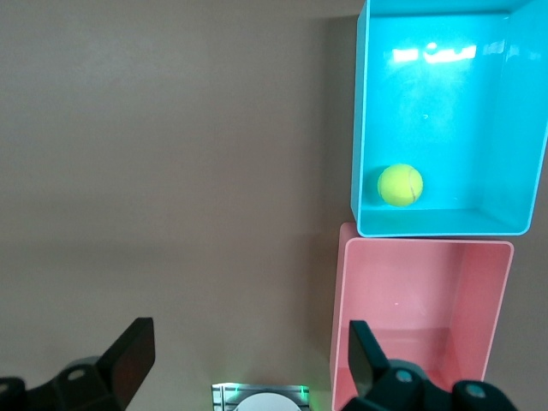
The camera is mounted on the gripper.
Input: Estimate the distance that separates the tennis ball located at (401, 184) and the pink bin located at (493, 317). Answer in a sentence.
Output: It's about 0.237 m.
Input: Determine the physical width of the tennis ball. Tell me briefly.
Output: Close to 0.062 m.
